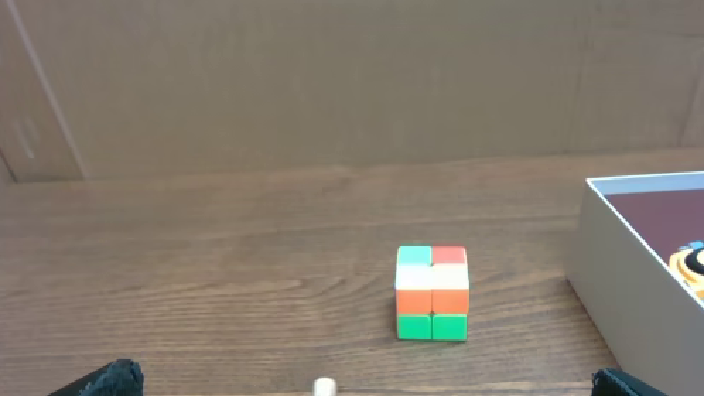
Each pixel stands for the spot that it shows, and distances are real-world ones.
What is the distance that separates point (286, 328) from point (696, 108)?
1.837 feet

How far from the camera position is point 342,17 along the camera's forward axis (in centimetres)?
52.7

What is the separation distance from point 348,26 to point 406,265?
32.3cm

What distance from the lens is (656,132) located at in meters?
0.569

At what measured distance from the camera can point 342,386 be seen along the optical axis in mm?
294

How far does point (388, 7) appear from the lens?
0.520 metres

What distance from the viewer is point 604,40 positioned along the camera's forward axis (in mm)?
523

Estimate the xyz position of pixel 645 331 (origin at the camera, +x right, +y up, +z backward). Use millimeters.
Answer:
(170, -77, -254)

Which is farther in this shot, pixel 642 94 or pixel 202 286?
pixel 642 94

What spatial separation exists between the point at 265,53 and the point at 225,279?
278 millimetres

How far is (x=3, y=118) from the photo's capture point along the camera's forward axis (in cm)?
61.0

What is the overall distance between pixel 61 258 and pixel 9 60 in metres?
0.274

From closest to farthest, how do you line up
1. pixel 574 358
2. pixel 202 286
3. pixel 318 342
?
pixel 574 358 < pixel 318 342 < pixel 202 286

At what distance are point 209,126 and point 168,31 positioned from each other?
117 millimetres

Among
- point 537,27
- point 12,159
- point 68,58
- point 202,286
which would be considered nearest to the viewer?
point 202,286

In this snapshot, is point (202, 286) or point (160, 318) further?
point (202, 286)

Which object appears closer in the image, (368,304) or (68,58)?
(368,304)

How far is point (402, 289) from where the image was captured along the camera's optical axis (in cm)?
30.3

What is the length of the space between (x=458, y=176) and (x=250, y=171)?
0.896 feet

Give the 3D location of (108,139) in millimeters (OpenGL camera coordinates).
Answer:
(-317, 76, -614)

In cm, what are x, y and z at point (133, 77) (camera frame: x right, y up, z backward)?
(-26.4, 14.5, -57.2)

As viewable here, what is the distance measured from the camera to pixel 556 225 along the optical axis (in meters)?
0.441

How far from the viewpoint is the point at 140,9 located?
53.5 centimetres
